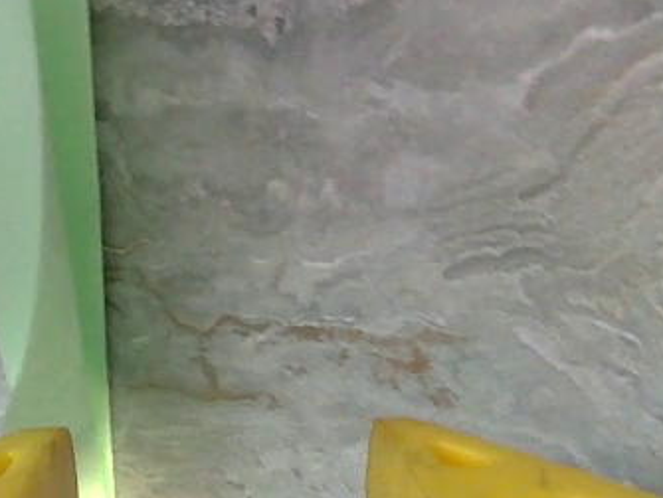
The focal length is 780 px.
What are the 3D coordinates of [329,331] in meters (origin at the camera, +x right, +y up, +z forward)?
(-0.001, -0.015, 0.149)

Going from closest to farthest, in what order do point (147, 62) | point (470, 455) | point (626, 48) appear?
point (470, 455)
point (626, 48)
point (147, 62)

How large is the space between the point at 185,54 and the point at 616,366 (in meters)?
0.094

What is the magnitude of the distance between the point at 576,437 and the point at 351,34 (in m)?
0.073

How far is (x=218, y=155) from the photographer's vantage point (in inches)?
6.02

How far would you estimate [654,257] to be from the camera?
4.49 inches

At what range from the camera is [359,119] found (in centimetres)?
13.3

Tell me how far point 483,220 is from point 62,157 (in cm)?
10.5

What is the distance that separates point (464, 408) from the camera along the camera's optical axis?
0.451ft

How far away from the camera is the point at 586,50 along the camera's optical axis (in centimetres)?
11.1

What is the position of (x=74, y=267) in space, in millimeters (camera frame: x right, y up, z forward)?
(-64, -5, 188)

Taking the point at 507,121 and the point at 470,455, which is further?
the point at 507,121

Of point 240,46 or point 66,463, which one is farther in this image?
point 240,46

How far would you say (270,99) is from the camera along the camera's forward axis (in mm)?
142

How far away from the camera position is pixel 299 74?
13.7 centimetres

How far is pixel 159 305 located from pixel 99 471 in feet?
0.187

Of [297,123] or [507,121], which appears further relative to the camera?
[297,123]

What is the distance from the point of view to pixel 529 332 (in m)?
0.128

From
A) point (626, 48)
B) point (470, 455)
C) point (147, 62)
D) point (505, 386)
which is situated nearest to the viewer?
point (470, 455)

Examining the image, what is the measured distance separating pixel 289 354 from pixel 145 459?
0.199 ft

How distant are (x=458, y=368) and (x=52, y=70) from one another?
0.113 m

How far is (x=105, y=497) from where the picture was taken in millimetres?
204

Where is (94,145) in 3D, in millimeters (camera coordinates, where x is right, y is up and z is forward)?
(-55, 24, 172)
